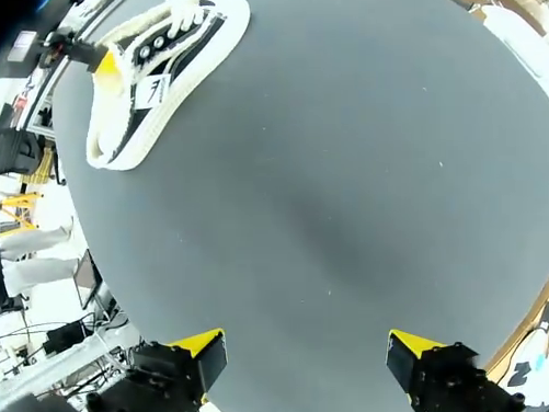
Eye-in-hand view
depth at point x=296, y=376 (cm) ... 17.6
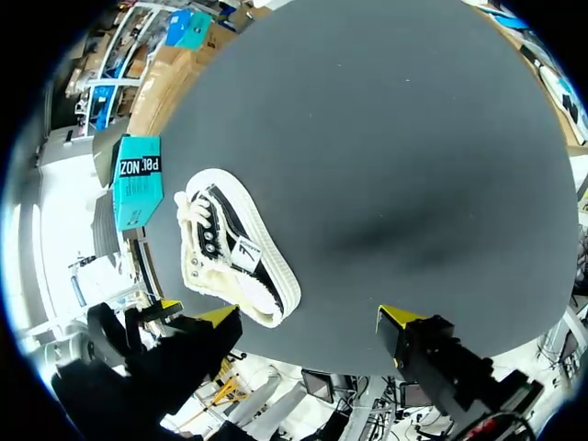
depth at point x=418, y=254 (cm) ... 17.4
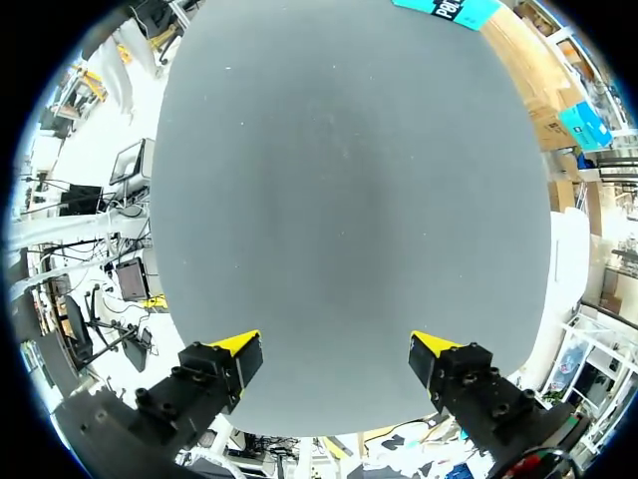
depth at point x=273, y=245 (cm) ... 23.1
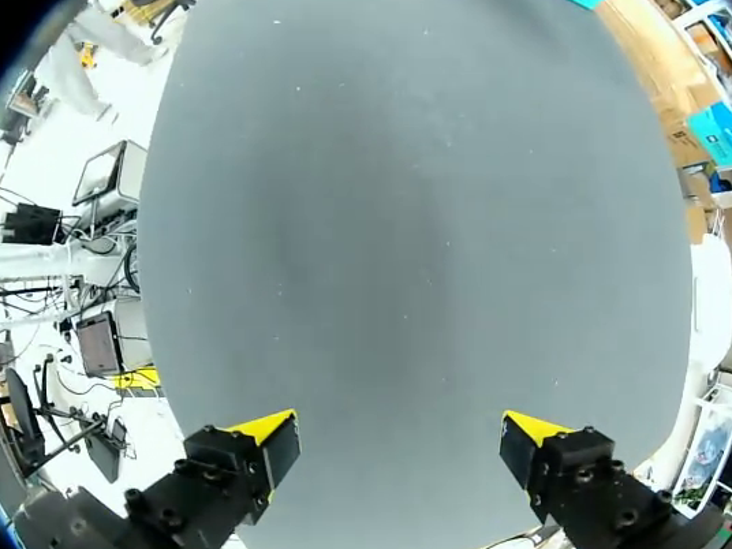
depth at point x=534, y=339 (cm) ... 21.2
